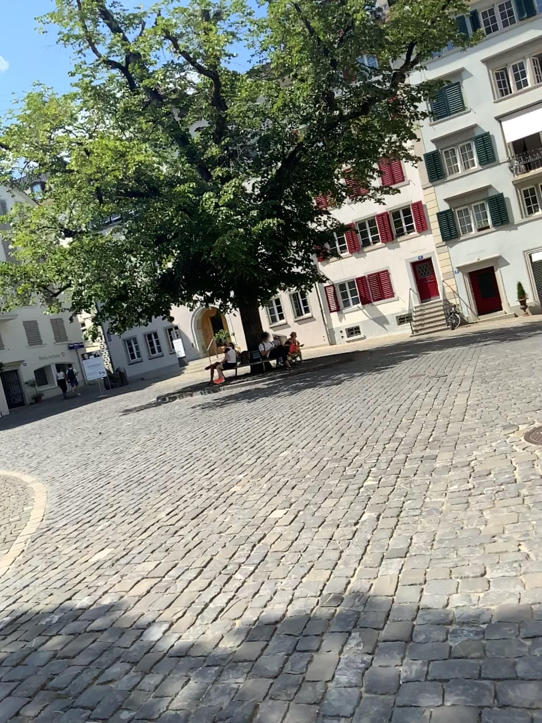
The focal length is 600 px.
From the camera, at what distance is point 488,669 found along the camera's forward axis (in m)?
2.19

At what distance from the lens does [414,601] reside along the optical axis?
9.15ft

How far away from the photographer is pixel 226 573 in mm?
3613

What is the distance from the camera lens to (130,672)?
2760 mm

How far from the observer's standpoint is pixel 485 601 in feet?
8.71

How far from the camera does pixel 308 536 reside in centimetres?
388

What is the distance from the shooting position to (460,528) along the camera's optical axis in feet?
11.4

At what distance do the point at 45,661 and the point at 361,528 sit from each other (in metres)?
1.93

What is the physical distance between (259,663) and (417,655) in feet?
2.22

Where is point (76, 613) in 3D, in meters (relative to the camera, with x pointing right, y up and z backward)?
(-1.12, -1.45, -3.45)

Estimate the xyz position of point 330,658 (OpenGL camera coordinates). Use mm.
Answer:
(241, -1235, -2500)

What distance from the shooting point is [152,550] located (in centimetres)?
428

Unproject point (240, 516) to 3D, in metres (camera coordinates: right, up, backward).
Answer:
(-0.24, -1.20, -4.61)

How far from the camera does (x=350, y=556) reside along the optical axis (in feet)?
11.3
